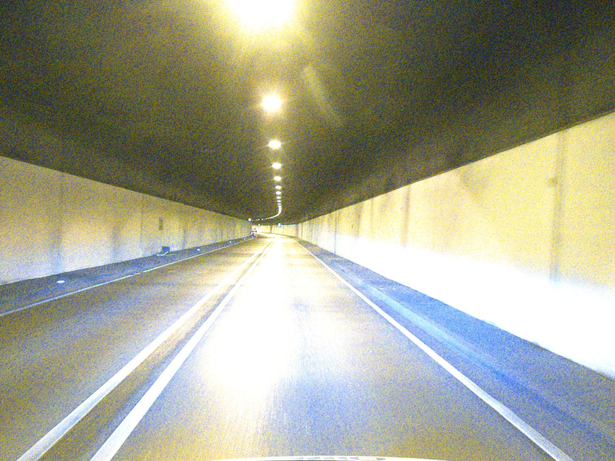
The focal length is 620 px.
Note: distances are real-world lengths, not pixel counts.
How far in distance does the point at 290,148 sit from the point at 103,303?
13059mm

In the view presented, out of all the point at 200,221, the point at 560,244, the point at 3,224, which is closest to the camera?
the point at 560,244

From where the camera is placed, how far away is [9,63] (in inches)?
529

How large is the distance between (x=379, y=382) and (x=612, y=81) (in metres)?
3.91

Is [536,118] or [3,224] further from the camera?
[3,224]

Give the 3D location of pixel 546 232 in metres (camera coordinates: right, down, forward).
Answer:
(3.09, 0.03, 8.03)

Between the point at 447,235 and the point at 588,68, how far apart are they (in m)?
6.14

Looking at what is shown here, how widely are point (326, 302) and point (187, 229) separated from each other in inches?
1068

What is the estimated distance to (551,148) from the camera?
7.99m

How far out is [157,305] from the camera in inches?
507

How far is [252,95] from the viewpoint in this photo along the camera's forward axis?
16.1 m

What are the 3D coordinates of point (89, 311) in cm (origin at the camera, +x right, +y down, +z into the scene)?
(-414, 146, 1176)

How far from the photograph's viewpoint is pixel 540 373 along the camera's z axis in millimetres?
6547

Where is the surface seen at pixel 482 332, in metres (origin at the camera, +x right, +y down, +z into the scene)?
(2.60, 1.45, 9.23)

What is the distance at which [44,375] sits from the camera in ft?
21.4

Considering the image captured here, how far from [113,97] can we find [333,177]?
946 inches

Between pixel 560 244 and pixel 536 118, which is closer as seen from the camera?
pixel 560 244

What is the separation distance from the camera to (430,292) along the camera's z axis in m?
14.1

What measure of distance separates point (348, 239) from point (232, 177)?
39.5 ft

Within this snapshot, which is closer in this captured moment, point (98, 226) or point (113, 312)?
point (113, 312)

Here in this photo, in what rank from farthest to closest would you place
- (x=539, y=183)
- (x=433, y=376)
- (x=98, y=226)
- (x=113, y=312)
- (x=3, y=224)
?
1. (x=98, y=226)
2. (x=3, y=224)
3. (x=113, y=312)
4. (x=539, y=183)
5. (x=433, y=376)

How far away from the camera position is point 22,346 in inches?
321

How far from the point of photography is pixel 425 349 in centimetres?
852
